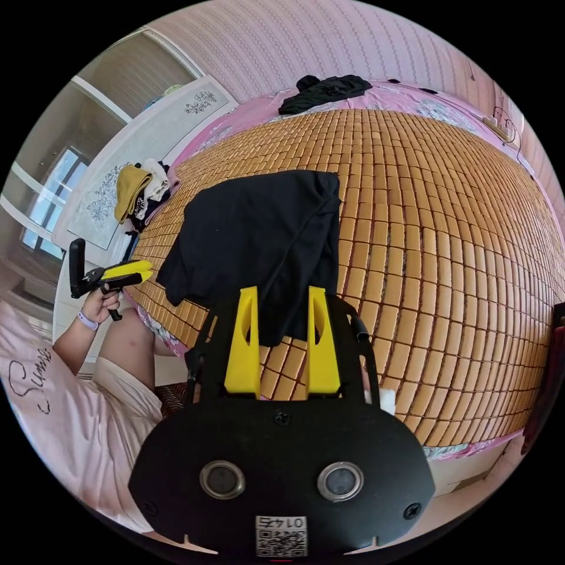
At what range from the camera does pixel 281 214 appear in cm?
26.4

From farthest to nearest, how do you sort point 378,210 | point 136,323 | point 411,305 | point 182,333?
point 136,323 > point 182,333 > point 378,210 > point 411,305

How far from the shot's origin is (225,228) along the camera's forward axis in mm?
310

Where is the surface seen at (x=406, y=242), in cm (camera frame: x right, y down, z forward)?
(17.9, -6.6, 19.6)

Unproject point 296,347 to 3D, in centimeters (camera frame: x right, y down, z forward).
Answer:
(1.8, 8.0, 21.6)

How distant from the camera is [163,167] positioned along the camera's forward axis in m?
0.562

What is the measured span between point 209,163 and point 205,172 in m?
0.069

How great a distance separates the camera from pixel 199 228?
34.2 centimetres

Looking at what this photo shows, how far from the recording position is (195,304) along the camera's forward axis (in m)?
0.300

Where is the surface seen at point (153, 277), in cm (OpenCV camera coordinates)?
(-39.3, -3.4, 41.6)

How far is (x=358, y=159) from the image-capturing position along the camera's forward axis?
0.267m

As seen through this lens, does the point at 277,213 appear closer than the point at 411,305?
No

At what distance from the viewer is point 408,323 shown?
17.2cm

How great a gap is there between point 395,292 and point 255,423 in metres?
0.218

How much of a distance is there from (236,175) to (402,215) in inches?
17.03

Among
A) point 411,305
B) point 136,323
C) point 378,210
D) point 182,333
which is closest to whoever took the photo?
point 411,305

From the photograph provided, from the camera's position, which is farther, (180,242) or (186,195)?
(186,195)

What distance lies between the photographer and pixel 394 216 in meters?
0.211

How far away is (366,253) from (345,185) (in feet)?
0.483

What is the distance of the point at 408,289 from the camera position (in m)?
0.182

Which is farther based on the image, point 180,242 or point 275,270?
point 180,242

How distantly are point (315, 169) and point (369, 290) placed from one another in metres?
0.277

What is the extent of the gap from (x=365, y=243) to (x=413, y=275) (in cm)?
8.2
